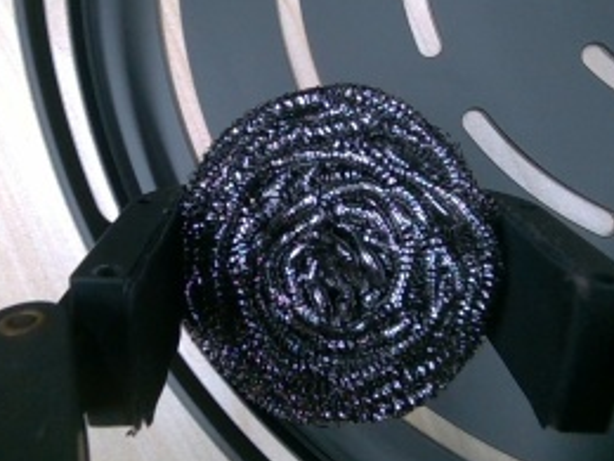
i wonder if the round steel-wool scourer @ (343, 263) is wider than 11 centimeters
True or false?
False.

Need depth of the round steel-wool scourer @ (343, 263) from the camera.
70 millimeters.

